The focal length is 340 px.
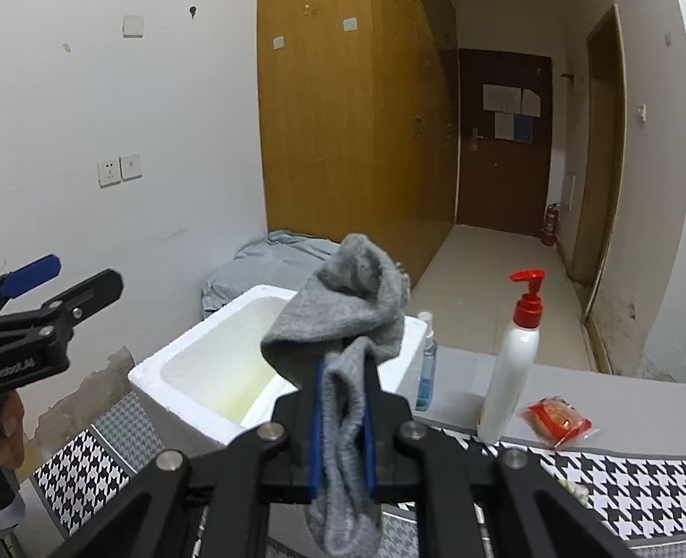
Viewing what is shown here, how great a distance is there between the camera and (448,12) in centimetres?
233.7

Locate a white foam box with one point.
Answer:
(188, 373)

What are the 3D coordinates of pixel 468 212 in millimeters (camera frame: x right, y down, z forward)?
(1454, -774, 3617)

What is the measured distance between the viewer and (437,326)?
1.888m

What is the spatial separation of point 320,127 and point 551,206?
2.904 meters

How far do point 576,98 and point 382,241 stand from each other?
253.4cm

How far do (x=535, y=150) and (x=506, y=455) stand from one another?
150.93 inches

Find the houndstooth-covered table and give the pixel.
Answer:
(666, 498)

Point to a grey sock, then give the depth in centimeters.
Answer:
(345,313), 12.7 centimeters

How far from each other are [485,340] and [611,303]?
2.599 feet

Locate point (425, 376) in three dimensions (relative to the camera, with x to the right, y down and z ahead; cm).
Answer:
(9.8, 11.5, 37.6)

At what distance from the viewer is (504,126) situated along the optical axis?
119.35 inches

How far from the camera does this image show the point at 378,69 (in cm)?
118.0

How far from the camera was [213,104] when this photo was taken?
1.184 metres

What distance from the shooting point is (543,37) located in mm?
2351

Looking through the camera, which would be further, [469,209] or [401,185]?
[469,209]

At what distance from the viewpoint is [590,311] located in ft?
5.631

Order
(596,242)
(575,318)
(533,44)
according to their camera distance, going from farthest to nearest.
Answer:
1. (533,44)
2. (596,242)
3. (575,318)

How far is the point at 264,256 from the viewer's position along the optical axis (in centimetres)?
148.4

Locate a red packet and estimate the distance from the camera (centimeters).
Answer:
(560,419), 30.8 centimeters

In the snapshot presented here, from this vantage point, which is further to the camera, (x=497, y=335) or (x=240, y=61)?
(x=497, y=335)

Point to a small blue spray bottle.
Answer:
(425, 368)
